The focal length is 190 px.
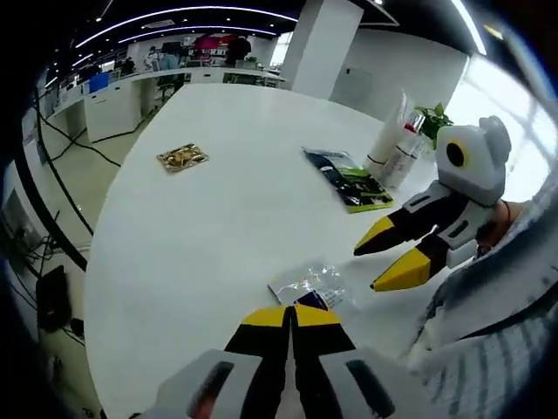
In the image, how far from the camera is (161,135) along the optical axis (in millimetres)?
240

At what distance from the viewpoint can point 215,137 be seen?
0.269m

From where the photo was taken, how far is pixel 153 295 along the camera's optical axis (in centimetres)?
9.9

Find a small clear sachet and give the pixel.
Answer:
(313,286)

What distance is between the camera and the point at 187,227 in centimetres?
14.7

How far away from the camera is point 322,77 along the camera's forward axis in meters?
2.125

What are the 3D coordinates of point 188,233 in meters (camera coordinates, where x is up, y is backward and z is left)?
(-0.011, -0.144, 0.086)

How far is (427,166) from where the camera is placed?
0.672 m

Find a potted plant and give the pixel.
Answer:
(433, 119)

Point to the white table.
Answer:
(218, 227)

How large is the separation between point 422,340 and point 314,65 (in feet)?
9.856

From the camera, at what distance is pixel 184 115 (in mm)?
315

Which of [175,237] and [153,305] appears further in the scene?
[175,237]

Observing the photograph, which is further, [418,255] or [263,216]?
[263,216]

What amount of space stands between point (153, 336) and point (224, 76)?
2.487 m

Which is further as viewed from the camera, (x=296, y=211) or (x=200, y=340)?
(x=296, y=211)

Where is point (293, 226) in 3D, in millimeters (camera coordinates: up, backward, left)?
(-6, -182, -6)

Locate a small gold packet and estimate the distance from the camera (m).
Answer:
(181,156), 0.212 m

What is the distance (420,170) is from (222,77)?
2.194 m

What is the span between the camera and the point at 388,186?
0.317 meters

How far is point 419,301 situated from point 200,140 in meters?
0.380
